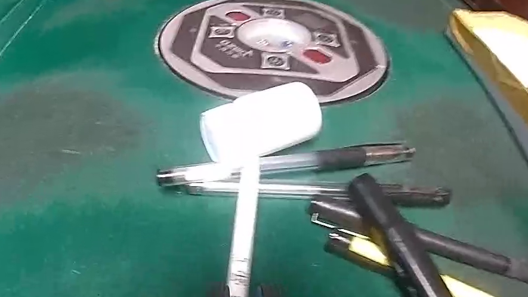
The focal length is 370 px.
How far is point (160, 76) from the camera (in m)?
0.247
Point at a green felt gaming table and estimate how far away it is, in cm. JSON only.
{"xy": [5, 203], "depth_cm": 17.7}
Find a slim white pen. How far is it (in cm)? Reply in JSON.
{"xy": [242, 238], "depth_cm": 16.0}
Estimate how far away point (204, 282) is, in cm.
15.6
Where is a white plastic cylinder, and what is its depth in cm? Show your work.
Position in the image: (261, 128)
Endpoints: (205, 146), (318, 100)
Apparent size = sqrt((318 - 205)^2 + (146 - 100)^2) = 122 px
True size ≈ 6.3 cm
Distance = focal length * true size / apparent size = 370 * 6.3 / 122 = 19.1 cm
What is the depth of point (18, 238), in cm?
16.4
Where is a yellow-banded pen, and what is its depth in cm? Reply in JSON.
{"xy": [471, 294], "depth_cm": 14.4}
